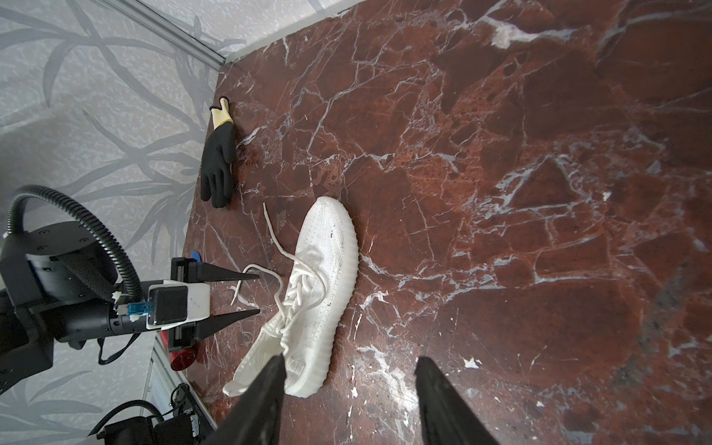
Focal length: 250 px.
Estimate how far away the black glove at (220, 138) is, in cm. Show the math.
Physical size ≈ 24.3 cm
Edge pixels: (214, 207), (224, 98)
Size in pixels = √((224 - 214)² + (207 - 98)²) = 109 px
Depth = focal length · physical size / size in pixels = 250 · 24.3 / 109 = 55.7 cm
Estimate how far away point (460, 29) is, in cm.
27.2
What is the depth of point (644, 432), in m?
0.164
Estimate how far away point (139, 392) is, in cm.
70.0
